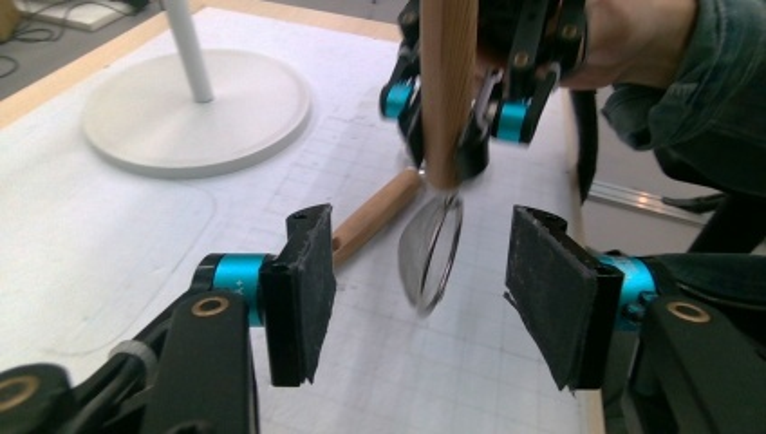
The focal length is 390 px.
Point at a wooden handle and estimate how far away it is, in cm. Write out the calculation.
Position in the image: (398, 194)
Edge pixels: (363, 204), (382, 225)
Size in pixels = √((382 - 363)² + (225 - 204)²) = 28 px
Actual size ≈ 2.2 cm
Depth = focal length · actual size / size in pixels = 390 · 2.2 / 28 = 30.6 cm
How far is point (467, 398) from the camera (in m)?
0.222
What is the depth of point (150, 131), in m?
0.343
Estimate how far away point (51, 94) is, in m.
0.390
